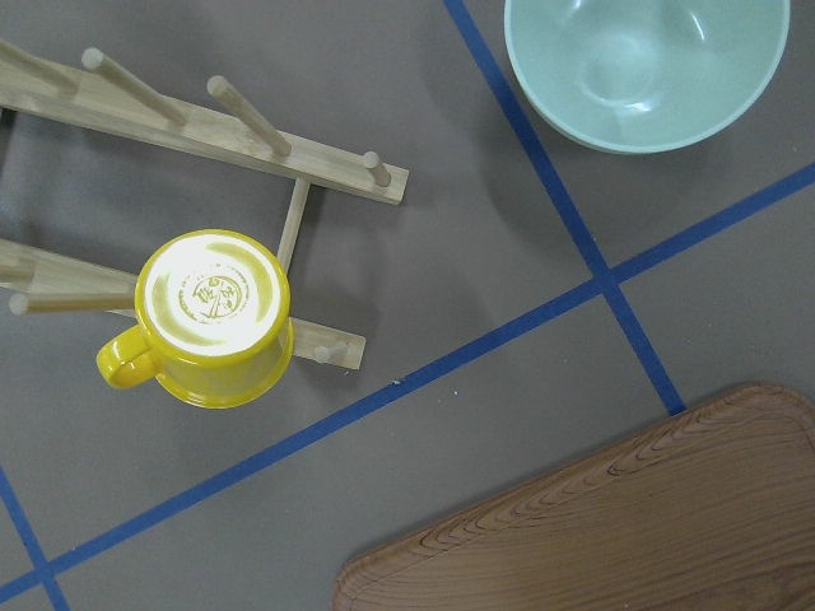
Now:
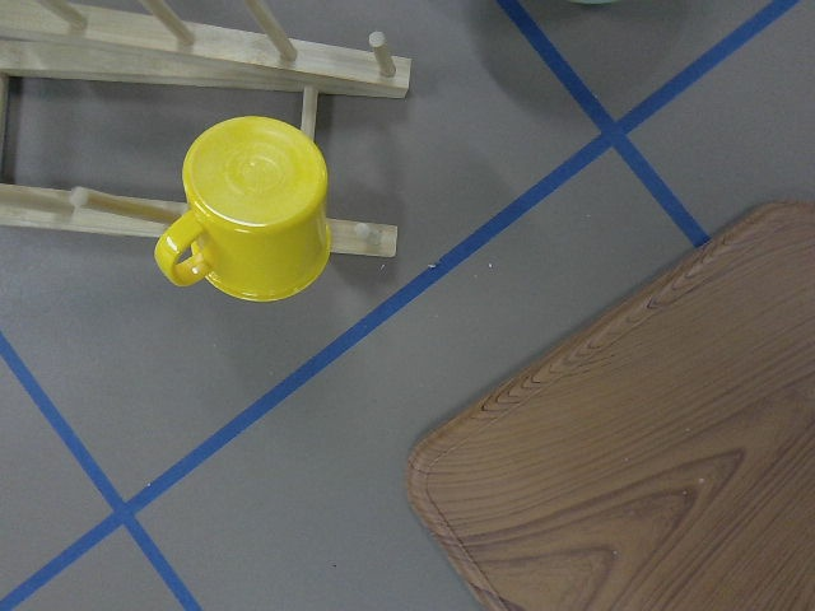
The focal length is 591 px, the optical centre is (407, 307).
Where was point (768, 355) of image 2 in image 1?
[723, 545]
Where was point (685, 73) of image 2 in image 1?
[690, 233]
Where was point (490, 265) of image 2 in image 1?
[456, 393]
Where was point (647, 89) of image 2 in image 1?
[648, 243]
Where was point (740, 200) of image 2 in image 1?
[724, 375]
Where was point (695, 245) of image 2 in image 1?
[670, 412]
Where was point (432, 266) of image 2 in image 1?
[396, 383]
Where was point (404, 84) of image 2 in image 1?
[397, 196]
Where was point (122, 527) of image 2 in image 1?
[41, 586]
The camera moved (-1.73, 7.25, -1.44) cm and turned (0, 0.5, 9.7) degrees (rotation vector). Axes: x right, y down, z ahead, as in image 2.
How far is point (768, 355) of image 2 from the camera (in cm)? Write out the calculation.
Match in image 1: (723, 545)
Lens distortion: small
With the camera's turn undone = (723, 545) rotated by (0, -0.5, -9.7) degrees = (752, 488)
Disparity in y = 488 − 355 = 133 px
Pixels from centre = 488 − 307 = 181 px
Depth = (focal length × move down − pixels from centre × move ahead) / disparity = (591 × 7.25 − 181 × (-1.44)) / 133 = (4284.75 − (-260.64)) / 133 = 4545.39 / 133 = 34.2 cm
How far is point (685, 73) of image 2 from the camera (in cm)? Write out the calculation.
Match in image 1: (690, 233)
Lens distortion: small
With the camera's turn undone = (690, 233) rotated by (0, -0.5, -9.7) degrees = (667, 187)
Disparity in y = 187 − 73 = 114 px
Pixels from centre = 187 − 307 = -120 px
Depth = (focal length × move down − pixels from centre × move ahead) / disparity = (591 × 7.25 − (-120) × (-1.44)) / 114 = (4284.75 − 172.8) / 114 = 4111.95 / 114 = 36.1 cm
